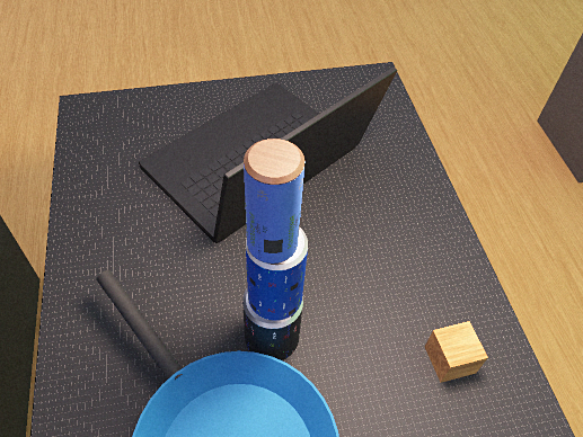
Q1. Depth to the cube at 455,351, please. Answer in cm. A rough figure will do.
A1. 72

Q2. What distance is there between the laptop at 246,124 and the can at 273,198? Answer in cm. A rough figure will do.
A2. 55

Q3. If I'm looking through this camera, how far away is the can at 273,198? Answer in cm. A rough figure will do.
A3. 49

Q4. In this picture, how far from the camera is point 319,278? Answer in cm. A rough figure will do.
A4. 84

